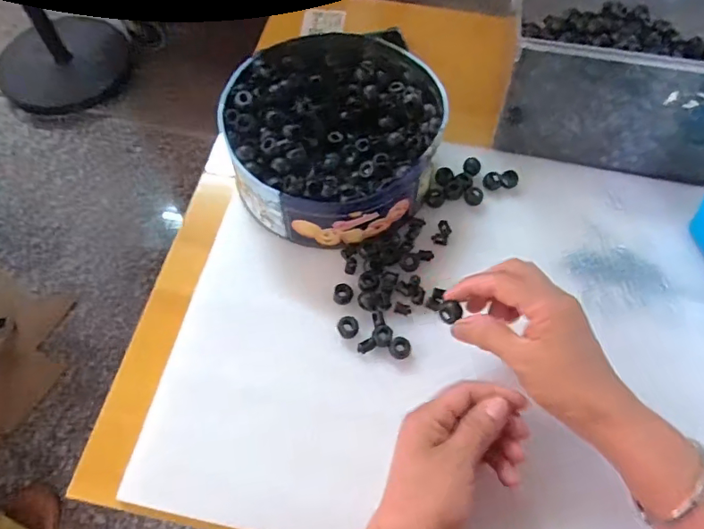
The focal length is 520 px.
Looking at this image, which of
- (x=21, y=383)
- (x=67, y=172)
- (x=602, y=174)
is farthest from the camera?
(x=67, y=172)

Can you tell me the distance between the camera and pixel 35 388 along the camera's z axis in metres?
0.917

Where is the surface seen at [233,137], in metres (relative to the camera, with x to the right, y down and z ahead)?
(-0.098, -0.106, 0.428)

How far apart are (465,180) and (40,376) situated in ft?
2.780

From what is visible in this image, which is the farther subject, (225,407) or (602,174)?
(602,174)

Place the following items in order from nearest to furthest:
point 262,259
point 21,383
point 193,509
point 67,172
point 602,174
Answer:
1. point 193,509
2. point 262,259
3. point 602,174
4. point 21,383
5. point 67,172

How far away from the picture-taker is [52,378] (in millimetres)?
924

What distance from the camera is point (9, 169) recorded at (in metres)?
1.221

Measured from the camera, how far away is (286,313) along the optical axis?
0.424 meters

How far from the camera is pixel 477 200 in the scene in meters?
0.479

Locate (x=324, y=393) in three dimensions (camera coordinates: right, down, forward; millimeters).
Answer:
(-21, 101, 402)

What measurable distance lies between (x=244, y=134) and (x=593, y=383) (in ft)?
1.050

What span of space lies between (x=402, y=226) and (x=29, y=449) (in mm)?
806

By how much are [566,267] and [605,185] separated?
0.335 feet

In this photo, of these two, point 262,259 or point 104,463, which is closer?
point 104,463

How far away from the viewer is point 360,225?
0.436 meters

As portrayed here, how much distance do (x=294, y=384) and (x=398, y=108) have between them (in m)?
0.268

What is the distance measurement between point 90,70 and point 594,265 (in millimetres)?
1321

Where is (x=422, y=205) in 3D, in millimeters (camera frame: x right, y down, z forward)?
(64, -55, 474)

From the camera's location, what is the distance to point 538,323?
1.093 ft

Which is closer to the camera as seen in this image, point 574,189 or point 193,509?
point 193,509

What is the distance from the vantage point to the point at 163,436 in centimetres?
37.4

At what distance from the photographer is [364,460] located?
38.4 cm
